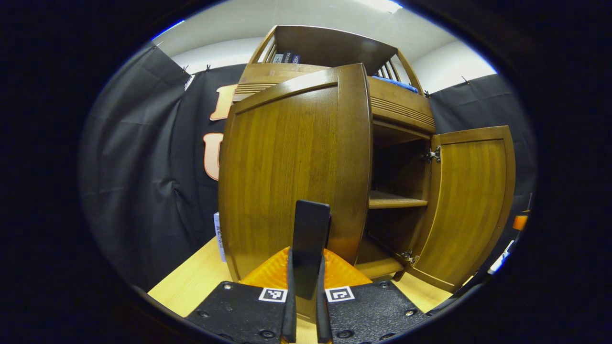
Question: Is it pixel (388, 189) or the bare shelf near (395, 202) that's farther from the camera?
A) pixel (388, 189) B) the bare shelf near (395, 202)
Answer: A

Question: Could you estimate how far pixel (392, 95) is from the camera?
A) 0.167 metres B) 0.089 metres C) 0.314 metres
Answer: C

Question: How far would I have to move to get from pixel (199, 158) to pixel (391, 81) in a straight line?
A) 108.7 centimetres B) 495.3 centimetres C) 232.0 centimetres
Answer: A

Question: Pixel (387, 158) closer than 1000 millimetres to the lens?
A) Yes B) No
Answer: A

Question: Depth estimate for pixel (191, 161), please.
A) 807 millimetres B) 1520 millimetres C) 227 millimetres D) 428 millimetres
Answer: A

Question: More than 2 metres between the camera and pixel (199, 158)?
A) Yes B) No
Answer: B

